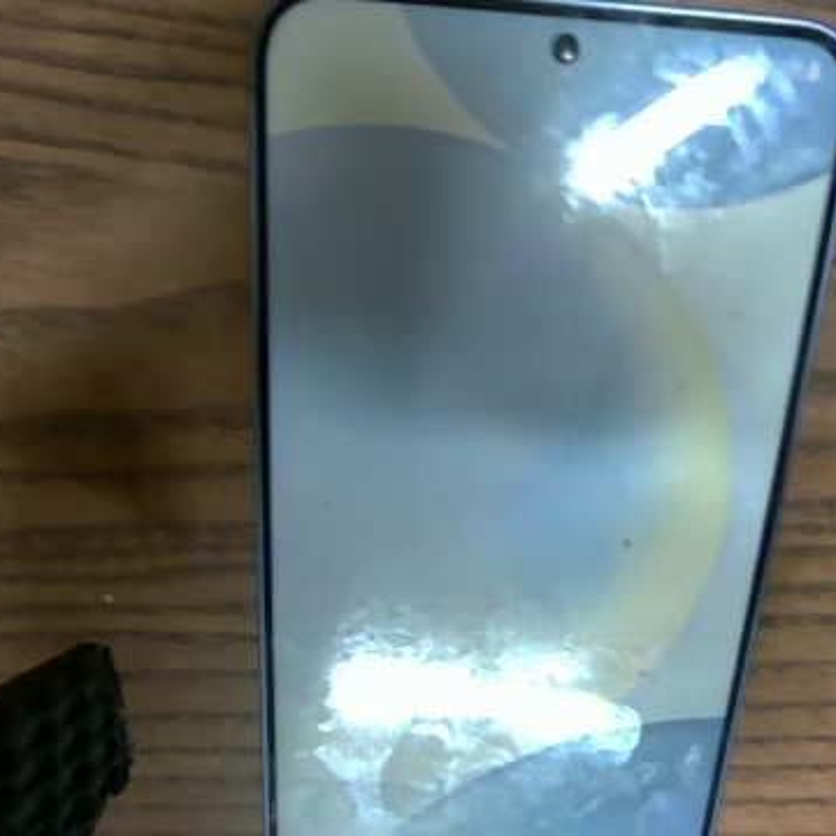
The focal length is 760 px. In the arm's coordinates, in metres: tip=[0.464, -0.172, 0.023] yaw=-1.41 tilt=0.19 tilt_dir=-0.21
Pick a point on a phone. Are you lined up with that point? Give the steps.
Phone: pixel (549, 170)
Going straight down, the gripper lands at: (472, 607)
Gap right in the picture: about 0.009 m
Gap up in the picture: about 0.062 m
Picture right, in the arm's axes = (cos(yaw), sin(yaw)) = (cos(-1.41), sin(-1.41)) = (0.160, -0.987)
Picture up, in the arm's axes = (-sin(yaw), cos(yaw)) = (0.987, 0.160)
Move = gap right * picture right + gap up * picture up = 0.009 * (0.160, -0.987) + 0.062 * (0.987, 0.160) = (0.063, 0.001) m
Goal = tip + move = (0.464, -0.172) + (0.063, 0.001) = (0.527, -0.171) m
Distance to move = sqrt(0.063^2 + 0.001^2) = 0.063 m
Lined up (within 0.02 m)? 0.063 >= 0.02, so no
